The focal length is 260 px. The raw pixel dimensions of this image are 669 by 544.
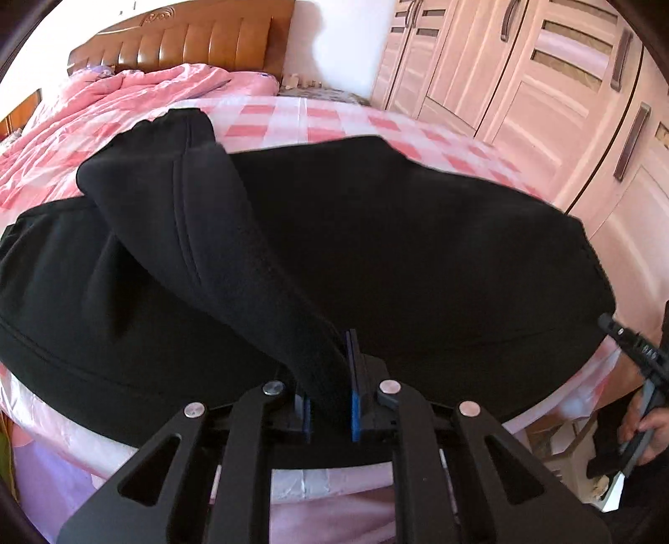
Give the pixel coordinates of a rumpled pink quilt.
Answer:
(105, 105)

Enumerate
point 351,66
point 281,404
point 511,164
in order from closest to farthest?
point 281,404, point 511,164, point 351,66

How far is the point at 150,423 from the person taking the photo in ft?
0.31

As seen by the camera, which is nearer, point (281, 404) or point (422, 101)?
point (281, 404)

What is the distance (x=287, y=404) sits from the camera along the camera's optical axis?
0.07m

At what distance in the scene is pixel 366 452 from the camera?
4.44 inches

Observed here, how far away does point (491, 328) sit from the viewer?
6.15 inches

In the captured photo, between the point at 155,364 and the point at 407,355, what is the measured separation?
14.5 centimetres

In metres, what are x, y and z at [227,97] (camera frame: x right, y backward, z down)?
(-0.217, -0.402, -0.362)

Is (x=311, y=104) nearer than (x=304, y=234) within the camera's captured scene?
No

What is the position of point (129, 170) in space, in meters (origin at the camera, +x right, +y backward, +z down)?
(-0.172, -0.153, -0.089)

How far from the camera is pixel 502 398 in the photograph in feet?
0.42

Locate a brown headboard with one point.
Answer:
(188, 42)

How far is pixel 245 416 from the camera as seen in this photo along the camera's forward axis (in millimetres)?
62

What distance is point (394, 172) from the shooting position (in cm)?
24.2

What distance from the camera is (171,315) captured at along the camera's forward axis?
0.442 ft

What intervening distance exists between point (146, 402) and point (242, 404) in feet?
0.29

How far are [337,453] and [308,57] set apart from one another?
6.263 feet

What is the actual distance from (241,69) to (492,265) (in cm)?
164.7
